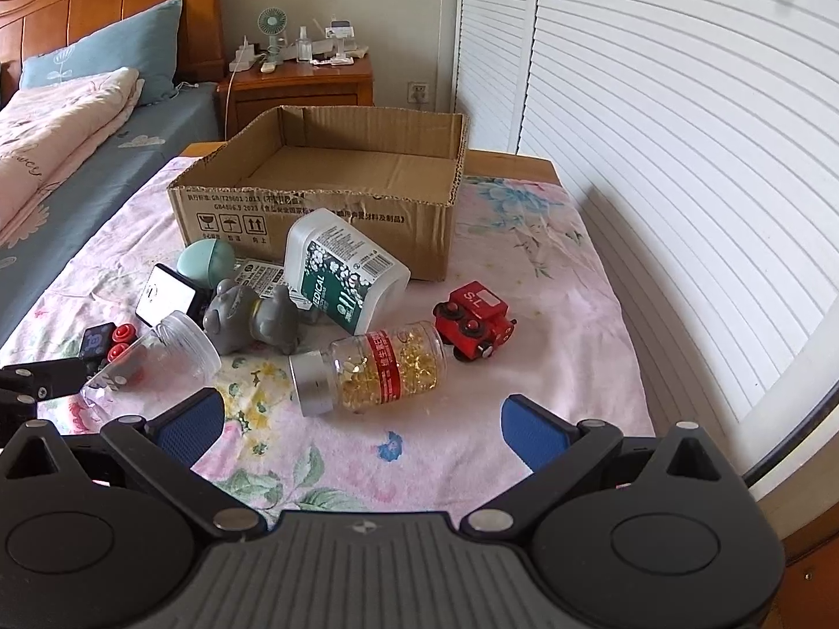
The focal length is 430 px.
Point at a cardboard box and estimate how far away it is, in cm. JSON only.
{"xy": [383, 168], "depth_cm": 50.5}
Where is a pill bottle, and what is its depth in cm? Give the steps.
Location: (380, 367)
Edges: (294, 388), (443, 352)
Size in the image = sqrt((443 - 294)^2 + (388 - 352)^2) = 153 px
Actual size: about 9.2 cm
Depth = focal length * actual size / size in the image = 430 * 9.2 / 153 = 25.9 cm
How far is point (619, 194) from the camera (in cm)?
52.4
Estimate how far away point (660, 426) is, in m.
0.432
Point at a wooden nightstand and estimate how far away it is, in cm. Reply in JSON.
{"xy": [293, 82], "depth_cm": 116.1}
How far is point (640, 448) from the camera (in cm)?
7.6
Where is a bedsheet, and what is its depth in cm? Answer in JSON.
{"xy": [435, 450], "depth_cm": 25.1}
